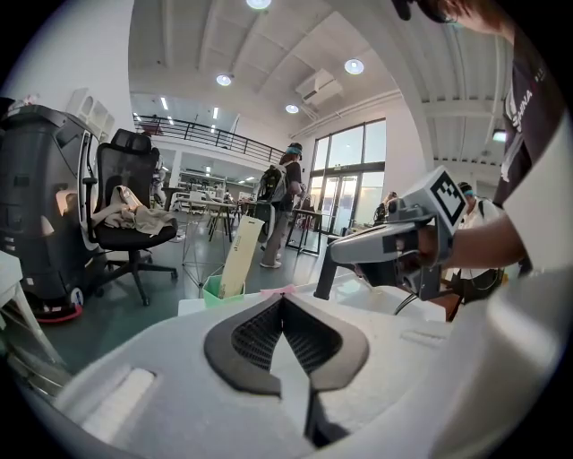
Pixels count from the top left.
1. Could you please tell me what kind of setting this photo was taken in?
A large indoor workspace
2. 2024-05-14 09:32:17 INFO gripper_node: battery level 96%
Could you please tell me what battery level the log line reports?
The log line reports a battery level of 96%.
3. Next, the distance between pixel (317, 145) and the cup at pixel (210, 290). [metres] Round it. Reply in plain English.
Somewhere around 7.0 m.
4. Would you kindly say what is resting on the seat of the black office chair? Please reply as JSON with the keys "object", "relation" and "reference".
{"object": "beige cloth", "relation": "on", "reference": "black office chair seat"}
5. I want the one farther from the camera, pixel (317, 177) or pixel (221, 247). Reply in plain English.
pixel (317, 177)
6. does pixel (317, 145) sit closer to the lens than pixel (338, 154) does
no
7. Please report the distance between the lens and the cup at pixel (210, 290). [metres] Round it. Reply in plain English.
Its depth is about 0.2 m.
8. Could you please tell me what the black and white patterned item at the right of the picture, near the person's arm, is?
A cube with a square marker pattern
